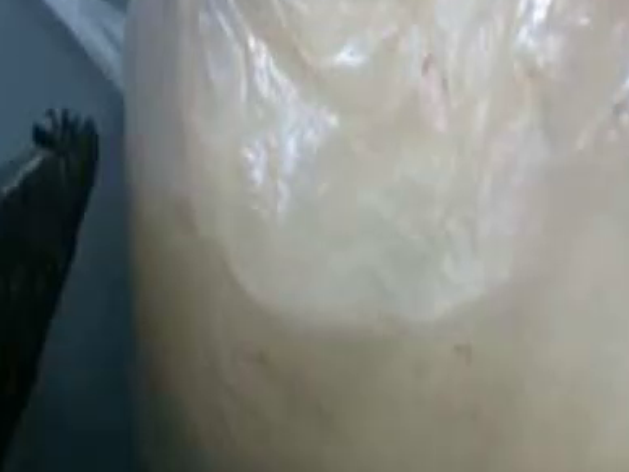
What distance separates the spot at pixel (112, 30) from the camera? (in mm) 138
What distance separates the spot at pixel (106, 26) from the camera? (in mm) 138
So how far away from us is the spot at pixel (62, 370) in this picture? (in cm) 11.1
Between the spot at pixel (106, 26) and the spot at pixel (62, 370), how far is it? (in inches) 1.9
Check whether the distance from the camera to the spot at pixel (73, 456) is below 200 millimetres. Yes.
